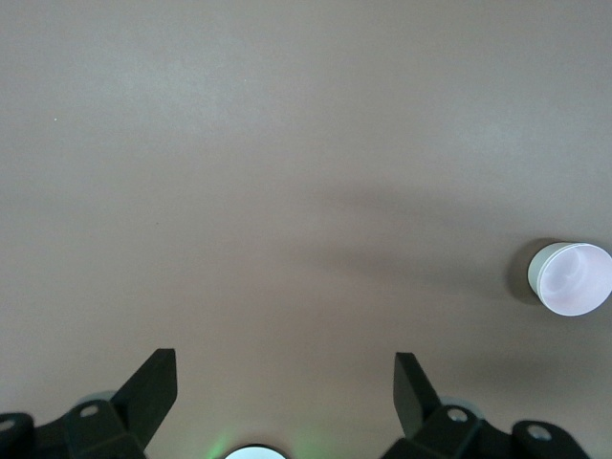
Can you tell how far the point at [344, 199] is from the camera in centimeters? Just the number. 58.2
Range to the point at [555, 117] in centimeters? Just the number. 56.3
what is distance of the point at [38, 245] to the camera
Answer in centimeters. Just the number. 58.3
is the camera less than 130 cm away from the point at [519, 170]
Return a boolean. True
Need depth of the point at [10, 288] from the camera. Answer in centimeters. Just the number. 59.8
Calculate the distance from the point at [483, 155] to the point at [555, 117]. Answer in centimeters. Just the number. 12.1
